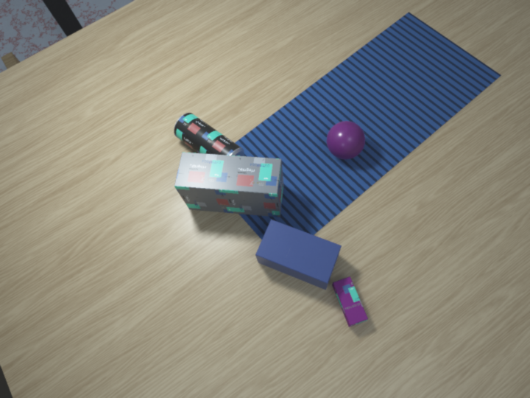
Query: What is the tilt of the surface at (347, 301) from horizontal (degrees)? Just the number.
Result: 0
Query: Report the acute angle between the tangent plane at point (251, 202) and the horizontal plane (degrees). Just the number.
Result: 90
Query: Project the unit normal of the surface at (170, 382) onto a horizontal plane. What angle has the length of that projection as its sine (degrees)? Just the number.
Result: 0
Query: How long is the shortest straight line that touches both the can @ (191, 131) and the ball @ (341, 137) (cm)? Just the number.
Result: 14.7
